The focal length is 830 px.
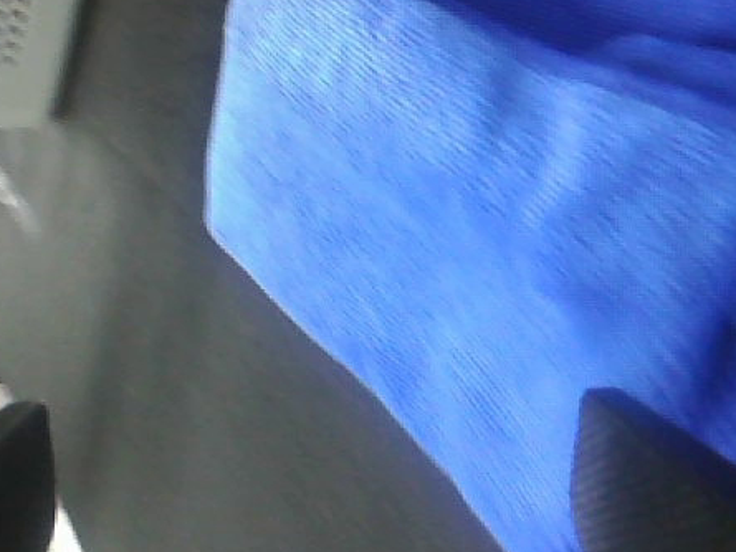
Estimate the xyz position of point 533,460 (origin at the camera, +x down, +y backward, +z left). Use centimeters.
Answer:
(3.8, -17.9, -3.4)

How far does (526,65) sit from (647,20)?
0.081 feet

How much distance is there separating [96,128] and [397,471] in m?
0.287

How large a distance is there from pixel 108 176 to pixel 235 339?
15.7 cm

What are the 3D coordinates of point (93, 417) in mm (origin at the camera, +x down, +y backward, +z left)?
(84, -488, 164)

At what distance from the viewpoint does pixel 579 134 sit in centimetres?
16.2

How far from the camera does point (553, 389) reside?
173 millimetres

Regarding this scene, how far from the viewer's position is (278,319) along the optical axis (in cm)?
30.8

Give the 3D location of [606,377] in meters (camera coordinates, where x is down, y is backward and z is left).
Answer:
(0.019, -0.161, -0.044)

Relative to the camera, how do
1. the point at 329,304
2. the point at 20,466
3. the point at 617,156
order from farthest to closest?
the point at 329,304, the point at 617,156, the point at 20,466

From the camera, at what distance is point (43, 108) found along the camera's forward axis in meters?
0.502

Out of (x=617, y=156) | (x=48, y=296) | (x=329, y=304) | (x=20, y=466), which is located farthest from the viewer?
(x=48, y=296)

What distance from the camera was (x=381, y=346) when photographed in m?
0.218

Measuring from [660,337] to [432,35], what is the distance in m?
0.081

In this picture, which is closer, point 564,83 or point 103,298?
point 564,83

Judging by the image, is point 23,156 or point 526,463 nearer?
point 526,463

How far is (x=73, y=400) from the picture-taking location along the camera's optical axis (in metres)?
0.517

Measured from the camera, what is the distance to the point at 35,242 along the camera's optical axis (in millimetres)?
559

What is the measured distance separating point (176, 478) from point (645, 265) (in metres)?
0.299

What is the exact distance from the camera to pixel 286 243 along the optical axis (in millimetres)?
239

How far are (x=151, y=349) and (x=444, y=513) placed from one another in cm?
21.5

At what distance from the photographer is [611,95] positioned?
0.157 meters
